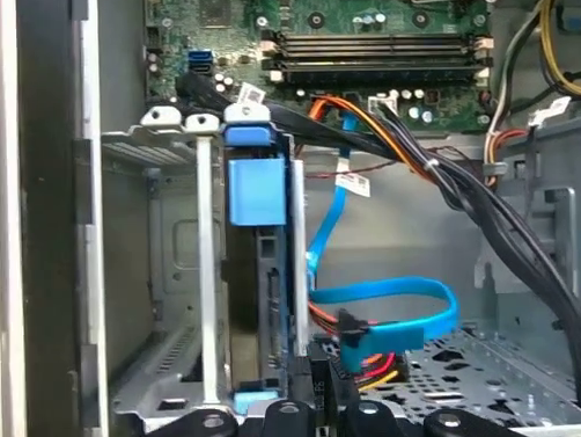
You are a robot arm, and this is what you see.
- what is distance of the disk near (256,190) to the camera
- 18.1 cm
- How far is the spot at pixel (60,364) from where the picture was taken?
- 16.5 cm
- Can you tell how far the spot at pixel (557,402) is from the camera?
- 21.2 cm
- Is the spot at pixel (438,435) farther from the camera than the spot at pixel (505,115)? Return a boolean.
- False
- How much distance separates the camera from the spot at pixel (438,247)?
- 34.6 cm
